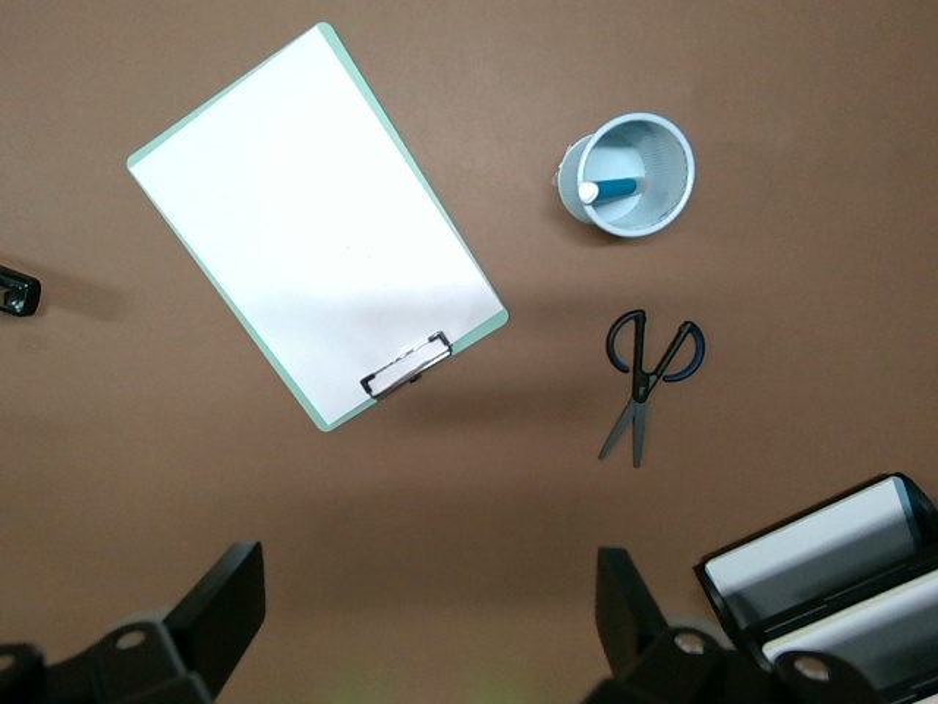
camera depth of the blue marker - 40.9 cm
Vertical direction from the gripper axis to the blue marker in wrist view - Up
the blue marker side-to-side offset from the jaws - Right: 10.1 cm
